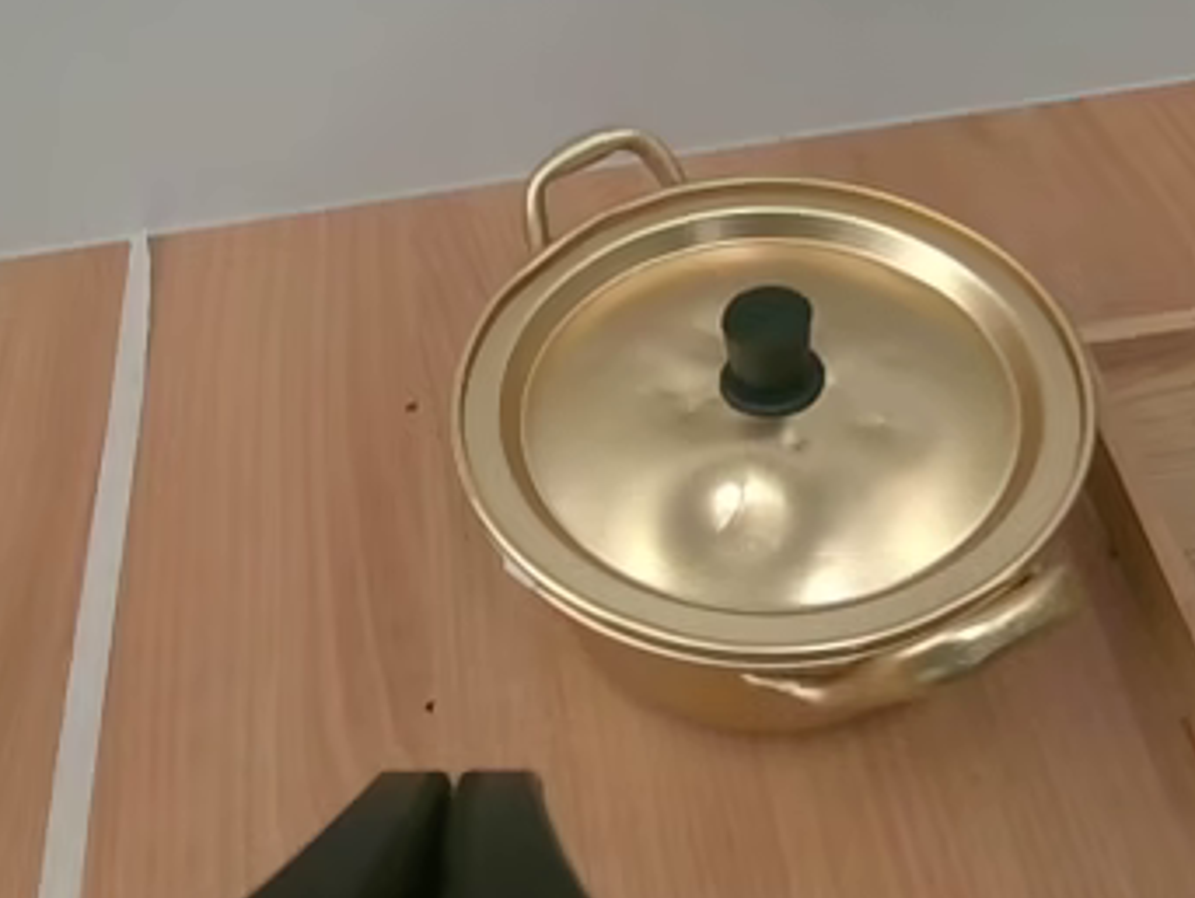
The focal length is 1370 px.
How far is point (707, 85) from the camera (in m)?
0.53
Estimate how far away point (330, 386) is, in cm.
48.5
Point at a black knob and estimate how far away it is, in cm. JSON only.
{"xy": [773, 372], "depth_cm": 34.8}
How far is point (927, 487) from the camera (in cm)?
34.3
